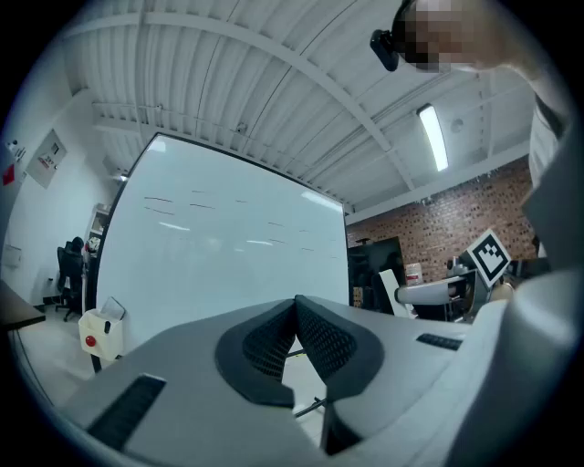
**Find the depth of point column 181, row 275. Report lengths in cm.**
37.0

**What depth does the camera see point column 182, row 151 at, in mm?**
444

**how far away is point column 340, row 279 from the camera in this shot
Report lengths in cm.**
78.9

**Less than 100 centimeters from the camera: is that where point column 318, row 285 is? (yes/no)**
yes

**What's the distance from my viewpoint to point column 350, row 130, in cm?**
137.3

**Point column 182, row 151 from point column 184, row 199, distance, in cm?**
23.4

